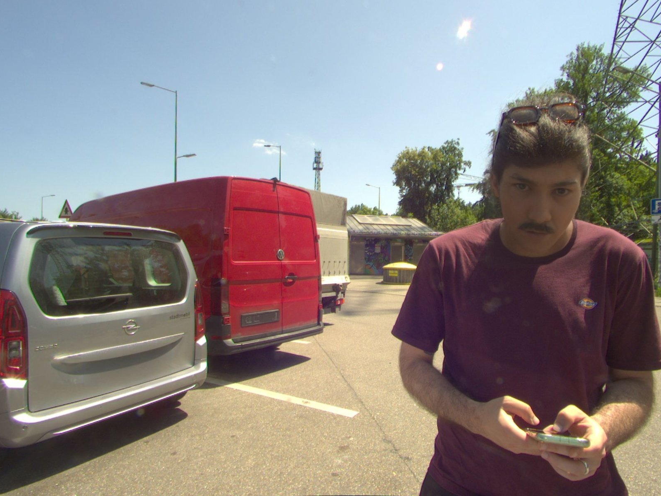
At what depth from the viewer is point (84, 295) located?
323 centimetres

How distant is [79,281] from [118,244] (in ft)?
1.43

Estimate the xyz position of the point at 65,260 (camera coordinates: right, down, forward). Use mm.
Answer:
(-2165, 96, 3261)

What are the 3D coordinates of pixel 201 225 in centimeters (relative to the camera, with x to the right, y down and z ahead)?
(-174, -27, 517)

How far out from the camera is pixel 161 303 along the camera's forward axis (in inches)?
143

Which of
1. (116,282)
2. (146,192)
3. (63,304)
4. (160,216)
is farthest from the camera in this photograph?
(146,192)

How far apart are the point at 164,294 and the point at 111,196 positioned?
13.5 feet

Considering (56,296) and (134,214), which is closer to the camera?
(56,296)

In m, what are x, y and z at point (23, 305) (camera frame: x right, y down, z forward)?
(-2.14, 0.38, 2.79)

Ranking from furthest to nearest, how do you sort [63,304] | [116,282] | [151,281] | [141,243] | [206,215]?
[206,215] → [151,281] → [141,243] → [116,282] → [63,304]

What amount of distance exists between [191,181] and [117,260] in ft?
7.68

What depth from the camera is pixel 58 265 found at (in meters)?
3.21

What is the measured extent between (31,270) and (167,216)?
2.89 m

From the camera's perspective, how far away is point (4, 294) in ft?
9.07

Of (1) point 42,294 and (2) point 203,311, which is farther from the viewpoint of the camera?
(2) point 203,311

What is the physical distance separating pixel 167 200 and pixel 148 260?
7.55 ft

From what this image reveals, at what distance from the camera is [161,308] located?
3.61 m

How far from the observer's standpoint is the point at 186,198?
5464 millimetres

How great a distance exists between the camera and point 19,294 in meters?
2.79

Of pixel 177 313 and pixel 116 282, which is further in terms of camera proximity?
pixel 177 313

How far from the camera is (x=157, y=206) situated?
5.87 meters

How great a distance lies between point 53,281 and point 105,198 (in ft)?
14.6

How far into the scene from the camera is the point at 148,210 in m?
6.01
